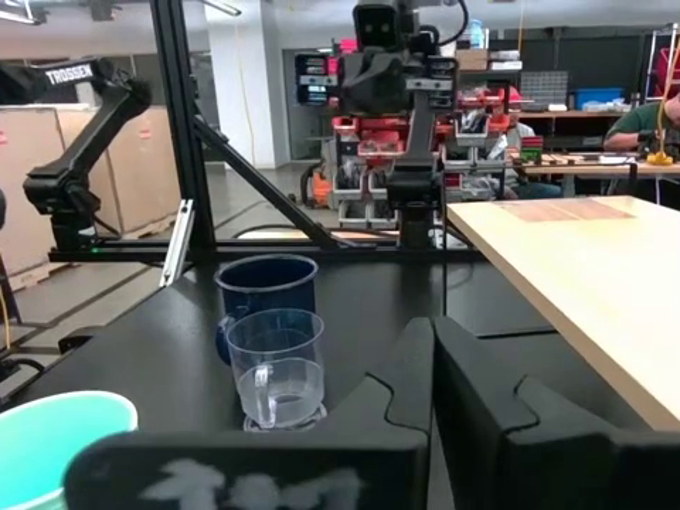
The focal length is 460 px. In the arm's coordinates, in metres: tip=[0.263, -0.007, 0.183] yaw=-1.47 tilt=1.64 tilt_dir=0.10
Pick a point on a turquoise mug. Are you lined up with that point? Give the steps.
Turquoise mug: pixel (14, 442)
Spot straight below the gripper: (430, 478)
Gap right in the picture ≈ -0.208 m
Gap up in the picture ≈ 0.100 m
Picture right, in the arm's axes = (cos(yaw), sin(yaw)) = (cos(-1.47), sin(-1.47)) = (0.101, -0.995)
Picture up, in the arm's axes = (-sin(yaw), cos(yaw)) = (0.995, 0.101)
Move = gap right × picture right + gap up × picture up = -0.208 × (0.101, -0.995) + 0.100 × (0.995, 0.101) = (0.078, 0.217) m
New position = tip + move = (0.263, -0.007) + (0.078, 0.217) = (0.341, 0.210) m
Length of the move = √(0.078² + 0.217²) = 0.231 m
Lined up (within 0.02 m)? 0.231 ≥ 0.02, so no
